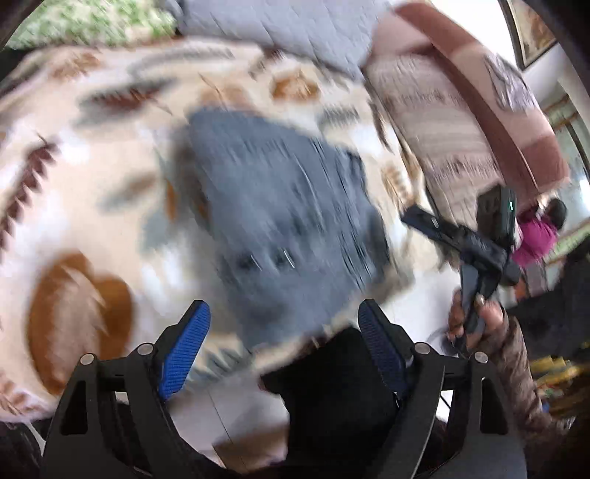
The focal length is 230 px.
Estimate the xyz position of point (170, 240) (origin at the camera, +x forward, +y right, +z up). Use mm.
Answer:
(194, -107, 0)

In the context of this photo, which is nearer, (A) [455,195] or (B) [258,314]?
(B) [258,314]

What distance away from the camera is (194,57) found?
0.31m

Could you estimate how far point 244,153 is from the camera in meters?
0.19

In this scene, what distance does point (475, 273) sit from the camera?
200mm

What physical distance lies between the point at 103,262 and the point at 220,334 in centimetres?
12.9

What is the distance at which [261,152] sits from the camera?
200 mm

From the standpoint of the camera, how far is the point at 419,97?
50.2cm

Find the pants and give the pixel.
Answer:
[280, 207]

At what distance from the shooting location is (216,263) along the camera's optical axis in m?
0.21

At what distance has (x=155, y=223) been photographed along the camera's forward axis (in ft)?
0.63

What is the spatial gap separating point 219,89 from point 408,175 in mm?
453

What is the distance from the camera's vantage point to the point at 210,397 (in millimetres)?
459

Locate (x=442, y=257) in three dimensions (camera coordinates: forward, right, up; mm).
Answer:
(459, 391, -42)

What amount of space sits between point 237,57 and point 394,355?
54.3 centimetres

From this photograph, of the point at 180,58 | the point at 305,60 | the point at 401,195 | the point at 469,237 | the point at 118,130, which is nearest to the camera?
the point at 469,237

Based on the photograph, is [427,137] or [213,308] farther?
[427,137]

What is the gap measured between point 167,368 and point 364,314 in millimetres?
93
